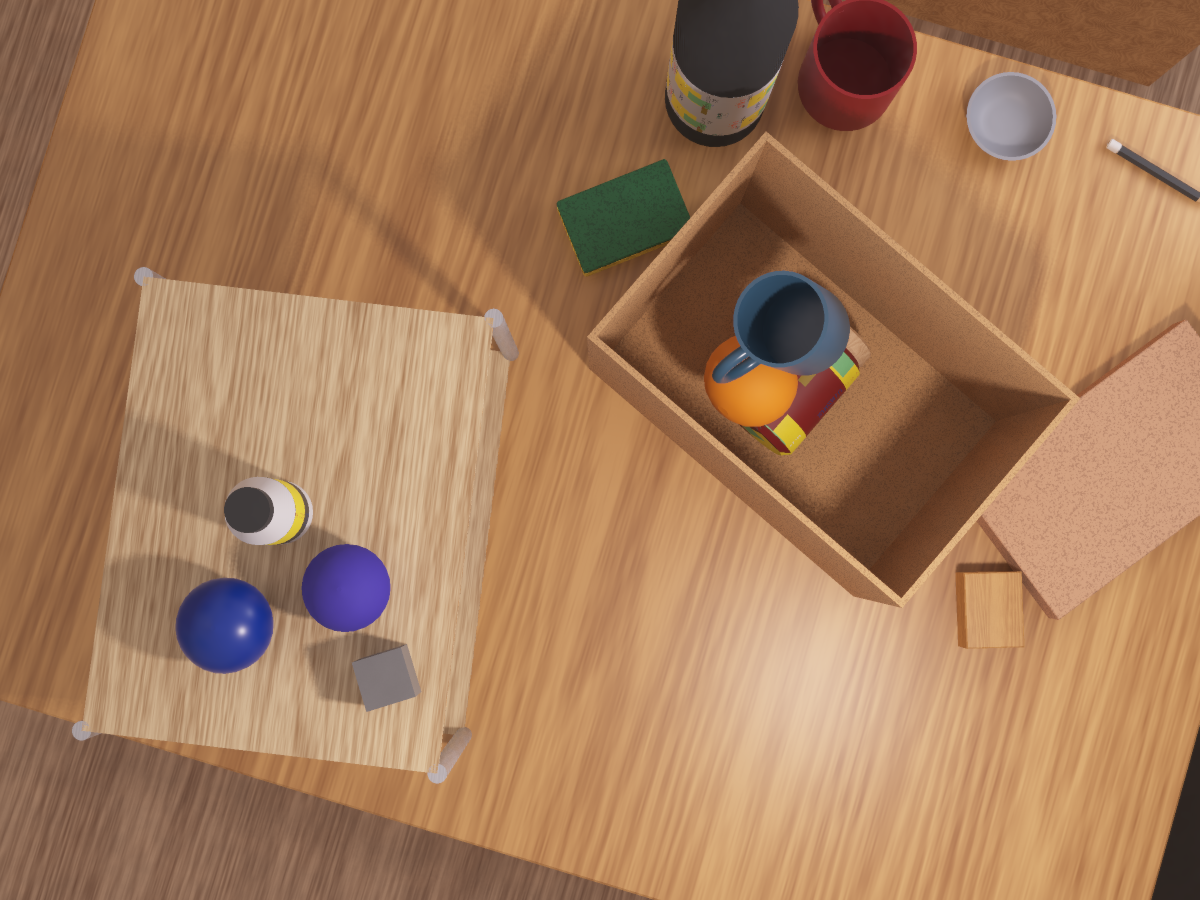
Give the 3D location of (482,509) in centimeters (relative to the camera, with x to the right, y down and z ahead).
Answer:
(-10.1, 5.1, 135.4)

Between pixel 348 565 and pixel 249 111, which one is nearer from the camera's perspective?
pixel 348 565

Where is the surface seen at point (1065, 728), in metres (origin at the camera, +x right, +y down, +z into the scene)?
(0.398, 0.238, 1.349)

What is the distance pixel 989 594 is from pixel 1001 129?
0.404 m

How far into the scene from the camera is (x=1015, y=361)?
1.166 meters

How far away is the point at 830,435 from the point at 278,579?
1.628 feet

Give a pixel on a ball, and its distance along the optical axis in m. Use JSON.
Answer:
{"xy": [346, 588], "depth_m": 1.075}

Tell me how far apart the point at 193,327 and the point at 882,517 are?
0.596 meters

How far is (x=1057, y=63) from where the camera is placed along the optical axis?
2.188 m

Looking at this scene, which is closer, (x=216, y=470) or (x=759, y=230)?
(x=216, y=470)

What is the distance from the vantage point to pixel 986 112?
137.4cm

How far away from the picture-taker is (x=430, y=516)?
1.139 meters

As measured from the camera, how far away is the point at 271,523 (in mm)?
1045

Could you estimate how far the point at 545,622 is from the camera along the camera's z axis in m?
1.354

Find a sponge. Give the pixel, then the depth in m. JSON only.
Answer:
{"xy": [623, 217], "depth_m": 1.348}

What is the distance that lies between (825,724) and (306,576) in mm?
495

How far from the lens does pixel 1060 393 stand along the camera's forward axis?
115.1 centimetres

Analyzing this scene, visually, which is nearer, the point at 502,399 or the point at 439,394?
the point at 439,394

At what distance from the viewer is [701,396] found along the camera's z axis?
136.2cm
